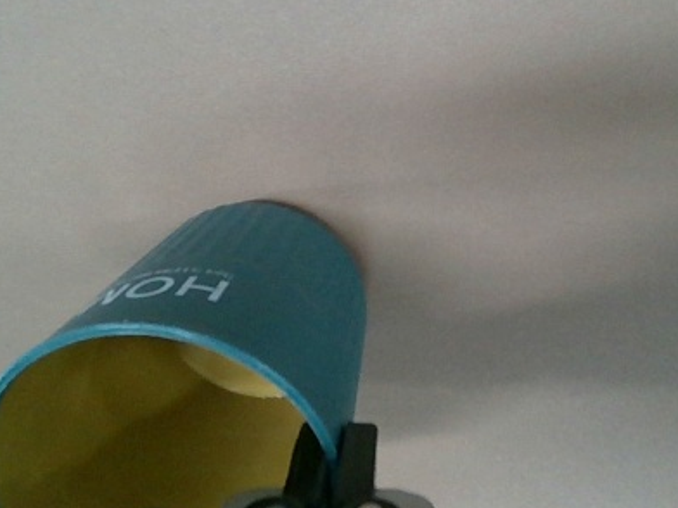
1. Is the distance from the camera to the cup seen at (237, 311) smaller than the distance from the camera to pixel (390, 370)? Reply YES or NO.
YES
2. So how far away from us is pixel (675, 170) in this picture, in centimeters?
Roughly 18.7 centimeters from the viewpoint.
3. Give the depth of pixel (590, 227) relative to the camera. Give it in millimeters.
Roughly 200 millimeters.
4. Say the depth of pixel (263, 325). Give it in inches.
Approximately 5.8 inches.
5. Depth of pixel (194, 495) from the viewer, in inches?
About 7.9 inches.
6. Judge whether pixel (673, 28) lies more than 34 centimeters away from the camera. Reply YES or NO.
NO
